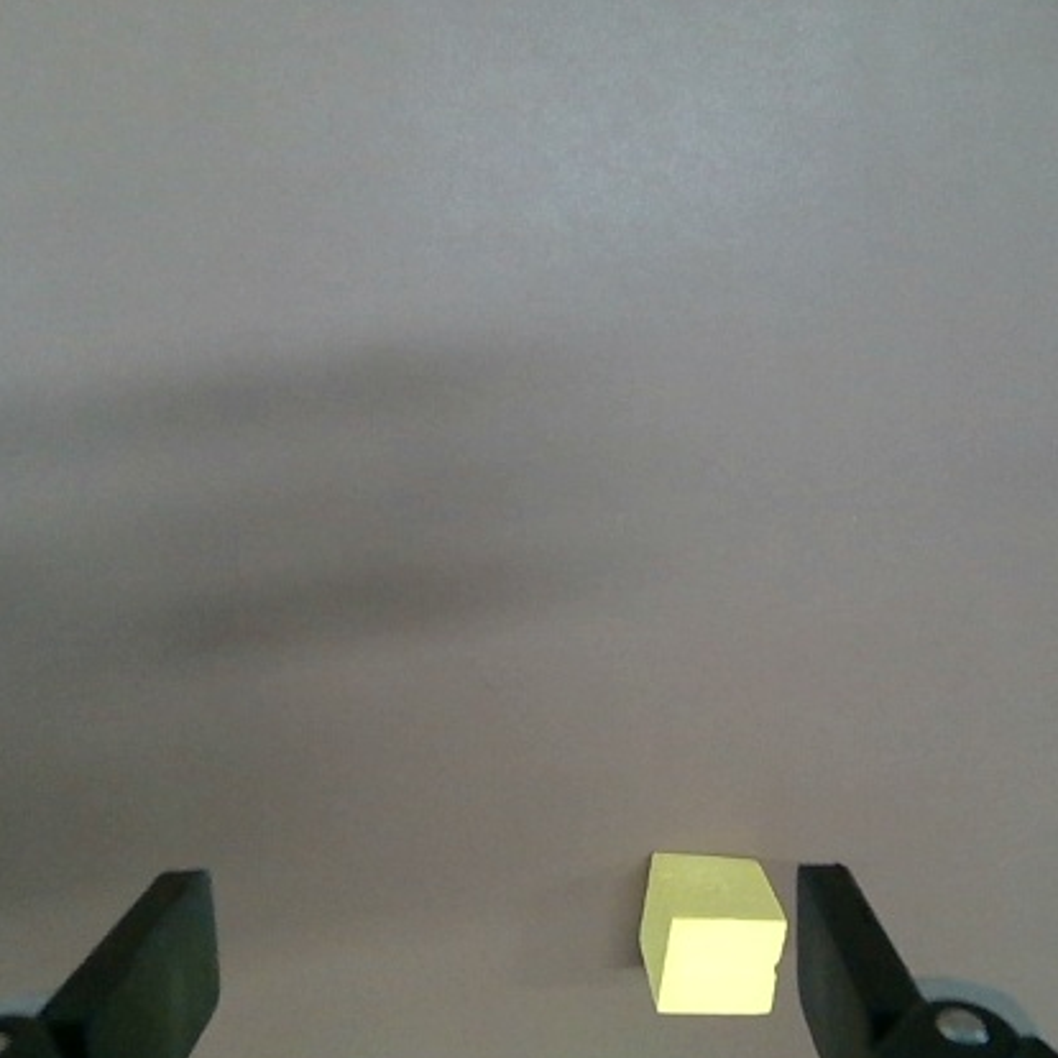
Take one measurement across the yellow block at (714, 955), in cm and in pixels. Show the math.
Actual size ~ 7.9 cm
Edges: (714, 857), (714, 1013)
Size in the image = 1013 - 857 = 156 px
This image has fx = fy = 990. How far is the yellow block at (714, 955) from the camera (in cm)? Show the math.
Depth = focal length * actual size / size in the image = 990 * 7.9 / 156 = 50.1 cm
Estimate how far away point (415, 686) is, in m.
0.52
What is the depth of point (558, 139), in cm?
45.1
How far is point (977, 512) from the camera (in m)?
0.52
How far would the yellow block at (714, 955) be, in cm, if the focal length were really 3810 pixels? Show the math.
Depth = focal length * actual size / size in the image = 3810 * 7.9 / 156 = 192.9 cm
